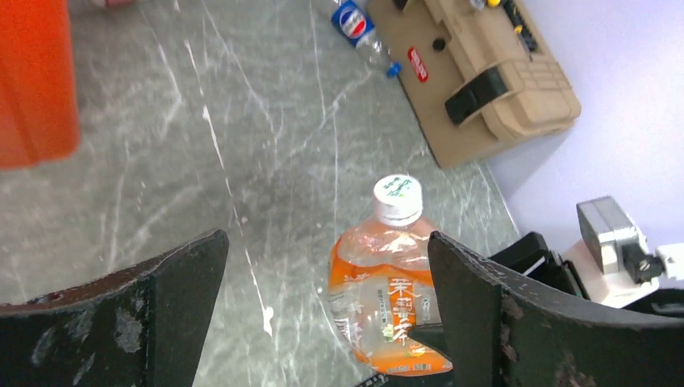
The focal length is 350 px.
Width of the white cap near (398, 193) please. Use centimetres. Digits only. 3.0
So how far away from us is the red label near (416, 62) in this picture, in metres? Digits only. 0.691
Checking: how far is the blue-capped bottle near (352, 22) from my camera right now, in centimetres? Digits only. 67.2
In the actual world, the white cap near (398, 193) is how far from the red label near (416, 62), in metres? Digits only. 0.551
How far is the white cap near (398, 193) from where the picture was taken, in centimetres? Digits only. 22.1
